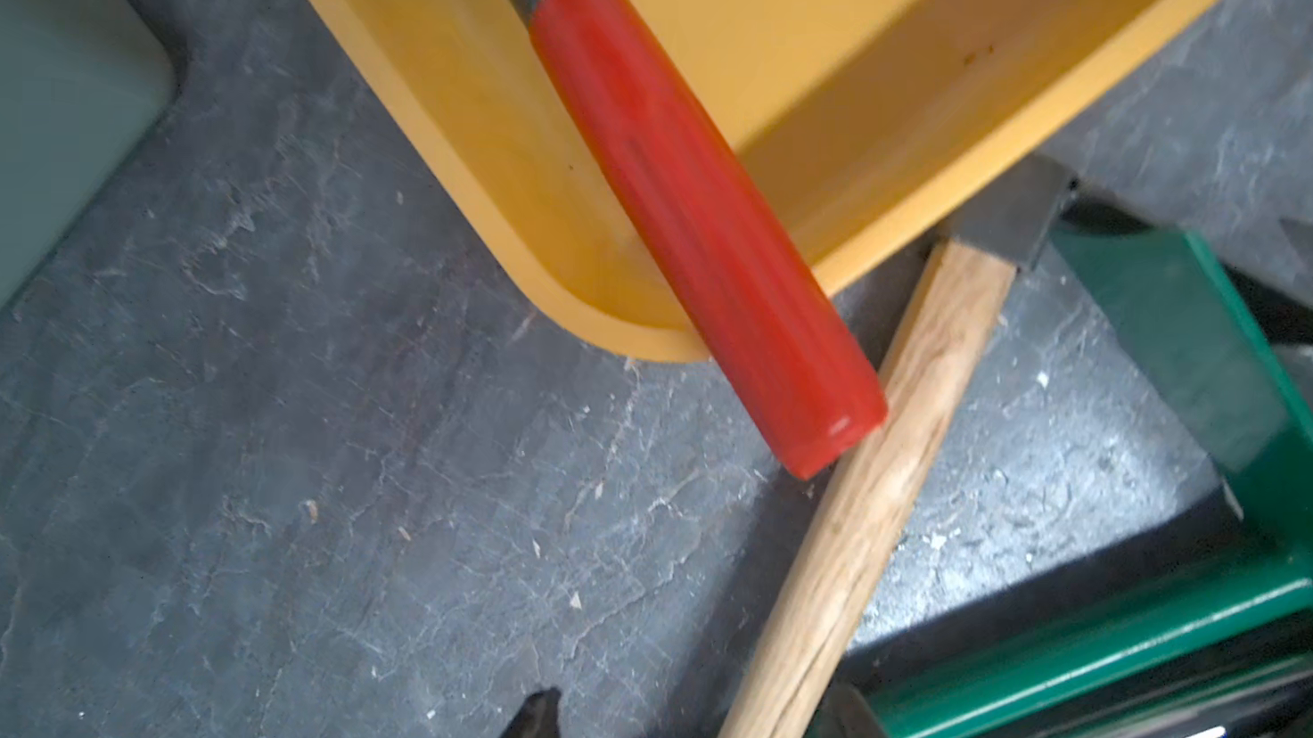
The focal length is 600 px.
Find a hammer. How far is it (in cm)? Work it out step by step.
Position in the image: (833, 543)
Opposite edges: (804, 538), (882, 574)
Apparent size = √((882 - 804)² + (574 - 538)²) = 86 px
True size ≈ 2.6 cm
Distance from the camera = focal length × true size / apparent size = 600 × 2.6 / 86 = 18.1 cm
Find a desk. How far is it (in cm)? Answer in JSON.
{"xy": [192, 526], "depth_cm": 24.4}
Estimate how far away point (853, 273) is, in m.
0.140
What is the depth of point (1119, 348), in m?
0.205
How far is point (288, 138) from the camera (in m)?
0.226
